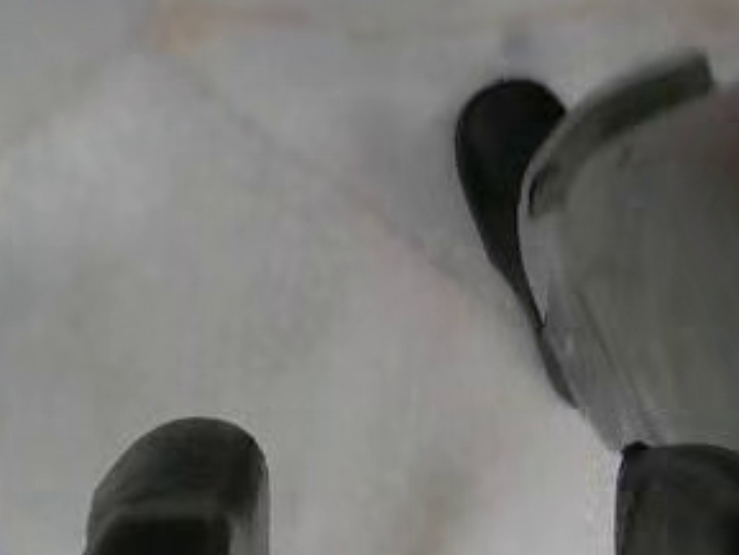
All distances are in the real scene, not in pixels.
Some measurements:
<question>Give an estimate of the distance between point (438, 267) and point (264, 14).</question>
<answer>It comes to 0.171 m.</answer>
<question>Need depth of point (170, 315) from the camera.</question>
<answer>0.607 m from the camera.</answer>
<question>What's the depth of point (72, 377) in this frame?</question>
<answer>It's roughly 0.611 m from the lens.</answer>
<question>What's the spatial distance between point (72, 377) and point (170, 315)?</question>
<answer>They're about 0.070 m apart.</answer>
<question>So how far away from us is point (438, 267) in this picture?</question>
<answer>Roughly 0.602 m from the viewpoint.</answer>
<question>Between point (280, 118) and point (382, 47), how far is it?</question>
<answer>Estimated: 0.069 m.</answer>
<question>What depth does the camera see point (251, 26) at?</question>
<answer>Around 0.588 m.</answer>
